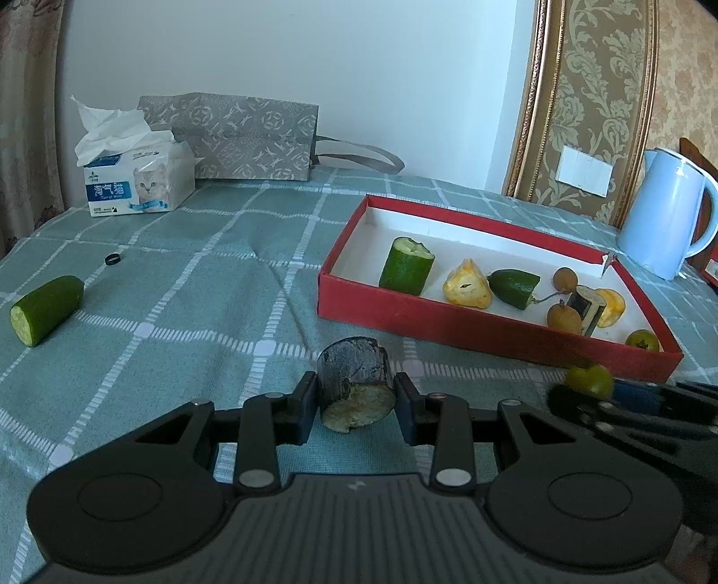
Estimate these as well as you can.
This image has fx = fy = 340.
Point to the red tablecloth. can't see any red tablecloth
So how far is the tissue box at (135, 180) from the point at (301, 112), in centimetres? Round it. 24
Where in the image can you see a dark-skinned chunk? (354, 386)
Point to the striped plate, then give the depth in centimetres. no striped plate in this image
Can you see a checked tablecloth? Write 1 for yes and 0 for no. 1
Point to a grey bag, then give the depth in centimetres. (238, 135), 43 cm
